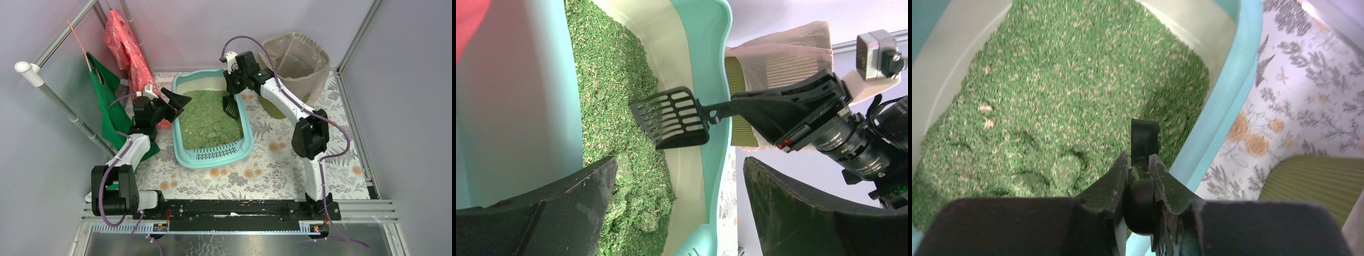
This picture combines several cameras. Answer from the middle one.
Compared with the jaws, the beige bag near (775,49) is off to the right.
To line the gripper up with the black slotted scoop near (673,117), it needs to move 13 millimetres left.
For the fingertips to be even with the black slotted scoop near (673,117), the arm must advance 169 millimetres.
